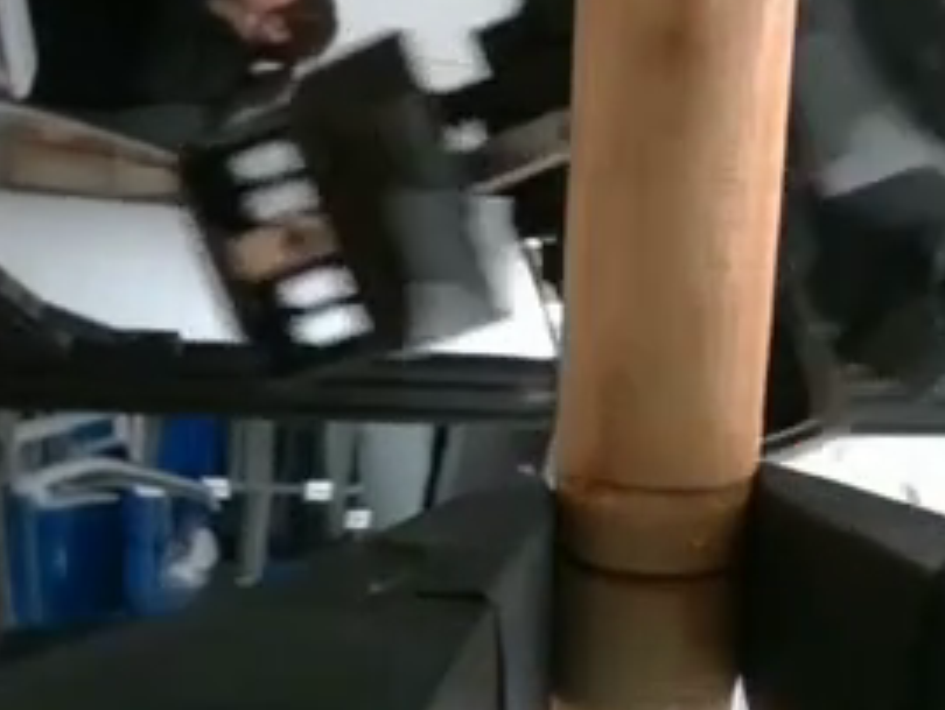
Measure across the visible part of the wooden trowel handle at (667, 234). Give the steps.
Actual size ≈ 1.7 cm
Edges: (567, 230), (773, 240)
Size in pixels = √((773 - 567)² + (240 - 230)²) = 206 px
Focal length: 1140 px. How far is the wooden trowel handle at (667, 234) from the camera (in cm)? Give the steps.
Depth = focal length × actual size / size in pixels = 1140 × 1.7 / 206 = 9.4 cm
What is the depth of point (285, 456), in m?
5.109
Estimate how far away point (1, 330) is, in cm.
59.2
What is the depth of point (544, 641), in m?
0.090
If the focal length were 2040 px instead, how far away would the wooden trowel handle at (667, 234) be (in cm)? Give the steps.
Depth = focal length × actual size / size in pixels = 2040 × 1.7 / 206 = 16.8 cm
